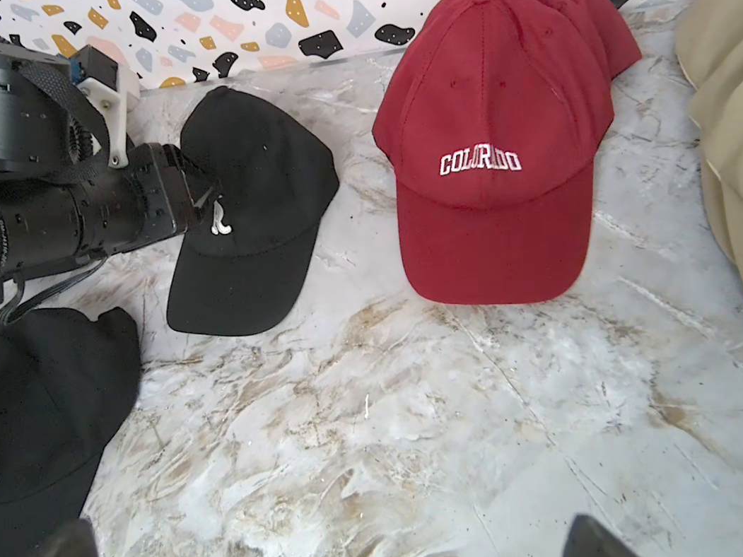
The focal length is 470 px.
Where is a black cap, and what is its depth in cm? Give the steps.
Position in the image: (240, 273)
Edge pixels: (245, 335), (265, 101)
Size in the image = √((265 − 245)² + (335 − 101)²) = 235 px
Physical size ≈ 22.3 cm
Depth = focal length × physical size / size in the image = 470 × 22.3 / 235 = 44.6 cm
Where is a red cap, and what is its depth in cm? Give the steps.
Position in the image: (495, 117)
Edge pixels: (382, 102), (592, 160)
Size in the image = √((592 − 382)² + (160 − 102)²) = 218 px
Physical size ≈ 18.9 cm
Depth = focal length × physical size / size in the image = 470 × 18.9 / 218 = 40.7 cm
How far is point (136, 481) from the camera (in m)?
0.449
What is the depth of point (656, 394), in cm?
32.9
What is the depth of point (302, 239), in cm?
48.3
